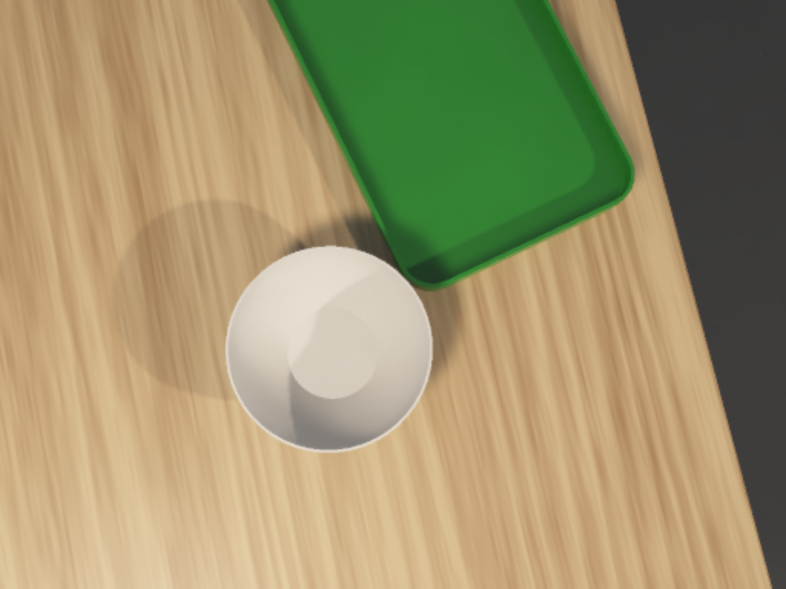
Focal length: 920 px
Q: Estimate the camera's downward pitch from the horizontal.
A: 82 degrees
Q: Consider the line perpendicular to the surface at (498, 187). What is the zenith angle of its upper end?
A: 0 degrees
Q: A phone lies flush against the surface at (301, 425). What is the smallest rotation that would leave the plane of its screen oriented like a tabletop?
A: 55 degrees
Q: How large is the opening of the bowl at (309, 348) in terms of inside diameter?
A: 112 mm
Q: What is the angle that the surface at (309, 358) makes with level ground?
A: 0 degrees
